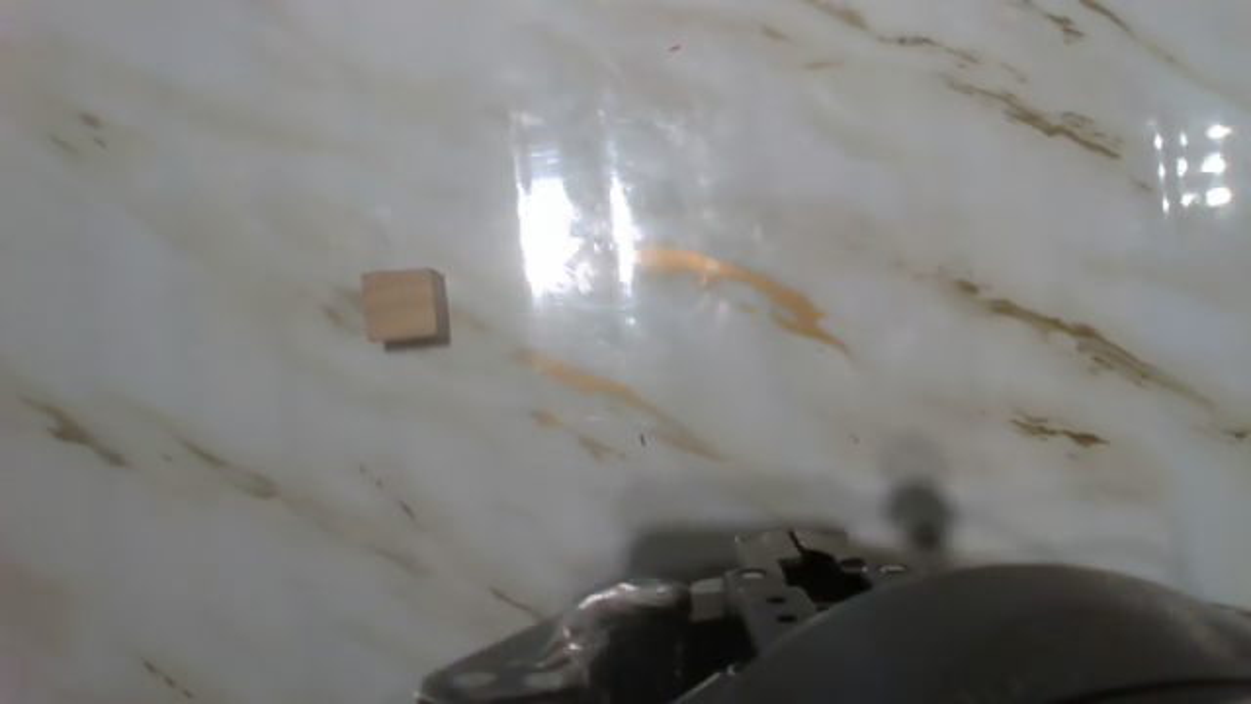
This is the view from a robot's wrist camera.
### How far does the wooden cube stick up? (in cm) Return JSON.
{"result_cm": 2.9}

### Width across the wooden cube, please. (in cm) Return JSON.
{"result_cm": 3.4}

